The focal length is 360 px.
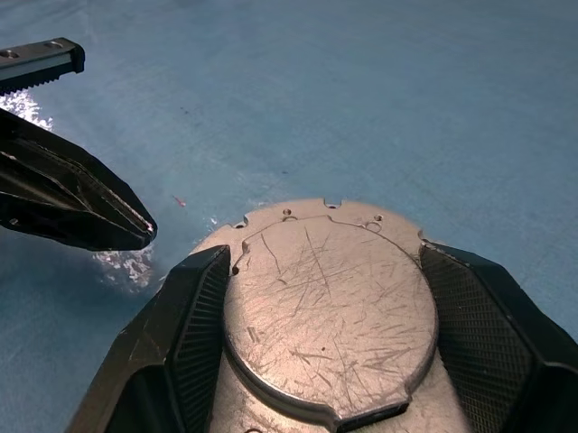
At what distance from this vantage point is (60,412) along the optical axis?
12.5cm

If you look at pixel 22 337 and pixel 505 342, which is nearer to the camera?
pixel 505 342

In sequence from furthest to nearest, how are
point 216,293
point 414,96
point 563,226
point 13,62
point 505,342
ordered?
point 414,96 → point 563,226 → point 13,62 → point 216,293 → point 505,342

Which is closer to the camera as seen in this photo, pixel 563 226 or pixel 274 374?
pixel 274 374

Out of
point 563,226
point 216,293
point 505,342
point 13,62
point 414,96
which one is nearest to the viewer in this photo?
point 505,342

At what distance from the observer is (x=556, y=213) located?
6.78 inches

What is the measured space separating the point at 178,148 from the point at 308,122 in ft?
0.286

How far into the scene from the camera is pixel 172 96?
0.270 meters

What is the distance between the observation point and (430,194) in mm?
191

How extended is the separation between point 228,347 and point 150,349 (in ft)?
0.090

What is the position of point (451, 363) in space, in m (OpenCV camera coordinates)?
(0.038, 0.034, 0.081)

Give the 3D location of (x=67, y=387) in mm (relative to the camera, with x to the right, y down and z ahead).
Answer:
(-81, 63, 130)

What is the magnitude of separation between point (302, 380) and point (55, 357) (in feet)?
0.375

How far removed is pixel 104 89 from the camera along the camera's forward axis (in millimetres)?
283

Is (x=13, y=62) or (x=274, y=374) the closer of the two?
(x=274, y=374)

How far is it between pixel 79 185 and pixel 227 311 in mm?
70

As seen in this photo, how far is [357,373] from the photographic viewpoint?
7.8 centimetres

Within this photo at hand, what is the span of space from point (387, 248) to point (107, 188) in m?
0.095

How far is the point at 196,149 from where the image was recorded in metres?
0.224

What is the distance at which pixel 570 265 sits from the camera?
15.2cm

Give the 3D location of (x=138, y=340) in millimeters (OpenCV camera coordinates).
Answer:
(-26, 22, 63)

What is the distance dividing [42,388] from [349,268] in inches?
4.83

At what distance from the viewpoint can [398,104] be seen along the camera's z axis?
25.0 cm
